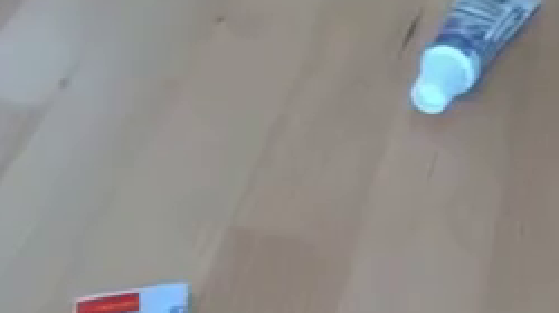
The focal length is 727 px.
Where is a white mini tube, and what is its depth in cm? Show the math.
Position in the image: (466, 36)
Opposite edges: (439, 30), (492, 61)
Apparent size = √((492 - 439)² + (61 - 30)²) = 61 px
Physical size ≈ 2.5 cm
Depth = focal length · physical size / apparent size = 727 · 2.5 / 61 = 29.8 cm
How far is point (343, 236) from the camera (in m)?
0.26
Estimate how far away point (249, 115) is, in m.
0.30
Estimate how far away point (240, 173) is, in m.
0.28
